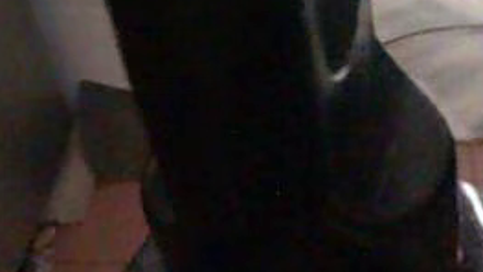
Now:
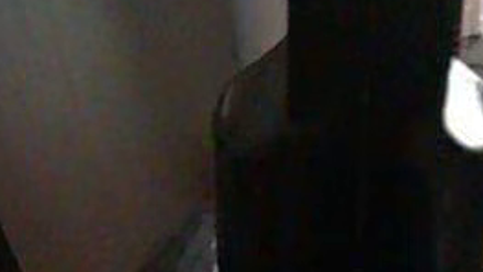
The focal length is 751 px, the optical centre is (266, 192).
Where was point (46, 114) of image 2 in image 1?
out of view
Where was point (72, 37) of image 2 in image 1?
out of view
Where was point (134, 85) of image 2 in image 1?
out of view
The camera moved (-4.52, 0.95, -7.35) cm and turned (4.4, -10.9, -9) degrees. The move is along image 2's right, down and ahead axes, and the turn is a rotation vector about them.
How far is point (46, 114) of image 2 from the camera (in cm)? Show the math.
In image 1: out of view, so can't triangulate
Depth by eye ≈ 74.7 cm
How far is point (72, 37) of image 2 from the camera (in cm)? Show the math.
In image 1: out of view, so can't triangulate
Depth by eye ≈ 77.3 cm
